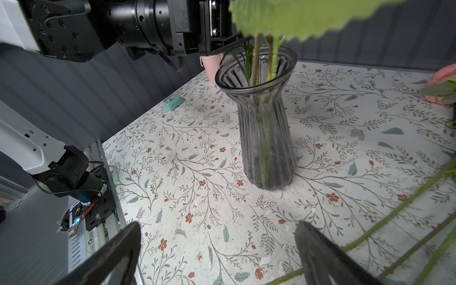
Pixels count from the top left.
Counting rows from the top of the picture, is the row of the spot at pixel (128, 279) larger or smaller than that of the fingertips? Larger.
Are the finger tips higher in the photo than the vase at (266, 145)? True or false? False.
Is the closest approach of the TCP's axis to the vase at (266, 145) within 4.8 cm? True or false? False.
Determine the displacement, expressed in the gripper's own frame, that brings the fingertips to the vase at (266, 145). Right 6.8 cm, down 3.0 cm, forward 15.4 cm.
